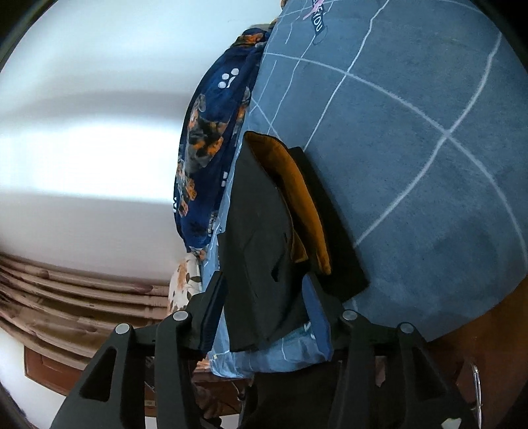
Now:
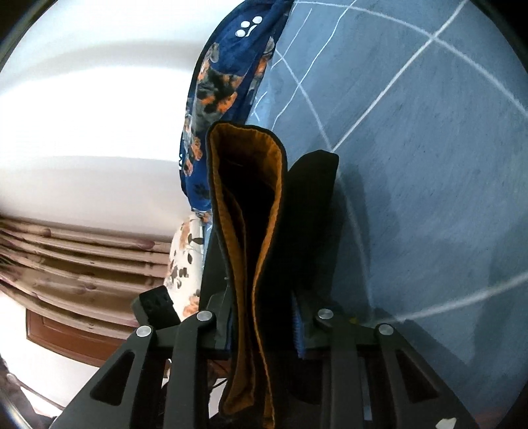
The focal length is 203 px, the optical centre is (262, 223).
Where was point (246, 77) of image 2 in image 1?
[230, 123]
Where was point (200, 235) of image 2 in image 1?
[198, 274]
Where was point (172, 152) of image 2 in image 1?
[167, 196]
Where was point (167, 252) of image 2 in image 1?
[165, 295]
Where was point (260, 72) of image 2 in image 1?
[240, 117]
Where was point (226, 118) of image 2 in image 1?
[215, 160]
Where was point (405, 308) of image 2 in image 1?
[353, 238]
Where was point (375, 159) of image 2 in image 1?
[319, 161]
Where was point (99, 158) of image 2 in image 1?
[98, 202]
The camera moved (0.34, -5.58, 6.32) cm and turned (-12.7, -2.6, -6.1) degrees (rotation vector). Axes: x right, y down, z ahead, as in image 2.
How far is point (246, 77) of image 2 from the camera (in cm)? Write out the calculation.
Match in image 1: (230, 123)
Lens distortion: too large to triangulate
Estimated depth ≈ 35.1 cm
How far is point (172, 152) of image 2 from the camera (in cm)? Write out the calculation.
Match in image 1: (167, 196)
Lens distortion: too large to triangulate
Estimated depth ≈ 73.0 cm
